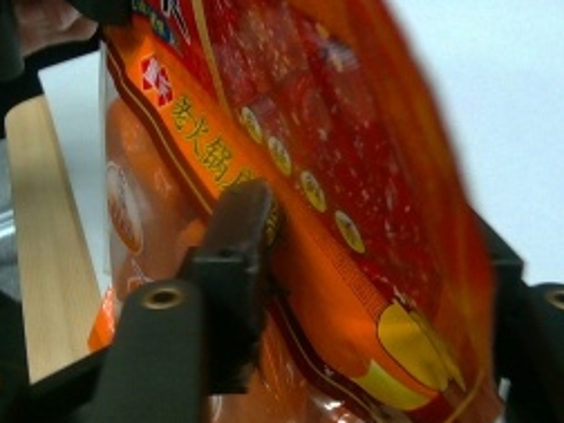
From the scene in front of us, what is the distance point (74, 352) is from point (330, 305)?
231 mm

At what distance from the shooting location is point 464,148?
341 mm

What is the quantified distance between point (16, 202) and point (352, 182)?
39.2 cm

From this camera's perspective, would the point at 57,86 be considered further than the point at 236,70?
Yes

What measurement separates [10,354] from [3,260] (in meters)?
1.036

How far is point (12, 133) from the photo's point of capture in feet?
1.598

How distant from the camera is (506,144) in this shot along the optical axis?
1.103ft

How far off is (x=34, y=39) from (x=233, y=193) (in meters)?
0.206

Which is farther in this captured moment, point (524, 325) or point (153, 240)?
point (153, 240)

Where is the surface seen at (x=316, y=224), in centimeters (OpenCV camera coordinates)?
(0.8, 0.3, 10.7)

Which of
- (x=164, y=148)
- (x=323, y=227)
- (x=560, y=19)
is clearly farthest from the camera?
(x=560, y=19)

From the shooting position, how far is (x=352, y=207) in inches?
3.88

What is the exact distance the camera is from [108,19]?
14.8 centimetres

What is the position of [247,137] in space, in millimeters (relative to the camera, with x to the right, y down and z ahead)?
(-8, -18, 118)

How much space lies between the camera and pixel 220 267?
0.075m

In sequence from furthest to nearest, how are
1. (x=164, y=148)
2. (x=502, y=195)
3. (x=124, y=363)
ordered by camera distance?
(x=502, y=195)
(x=164, y=148)
(x=124, y=363)

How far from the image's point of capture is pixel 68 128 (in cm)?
44.2

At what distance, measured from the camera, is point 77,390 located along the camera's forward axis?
0.068 m

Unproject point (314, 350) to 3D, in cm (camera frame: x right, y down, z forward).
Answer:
(0.8, 3.4, 12.1)

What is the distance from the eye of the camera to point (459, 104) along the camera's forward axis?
377mm

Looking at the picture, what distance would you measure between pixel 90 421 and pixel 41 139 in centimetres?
47.5

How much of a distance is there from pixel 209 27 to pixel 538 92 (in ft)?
1.114

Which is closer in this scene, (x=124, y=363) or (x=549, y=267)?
(x=124, y=363)
